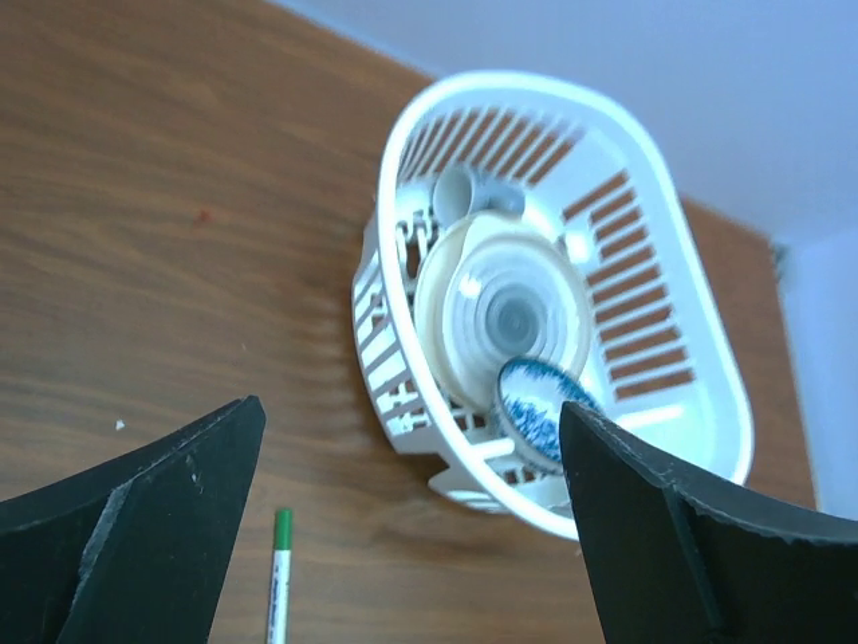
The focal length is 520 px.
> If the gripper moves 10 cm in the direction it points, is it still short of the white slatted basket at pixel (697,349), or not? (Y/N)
Y
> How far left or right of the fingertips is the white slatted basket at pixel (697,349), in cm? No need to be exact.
It comes to 26 cm right.
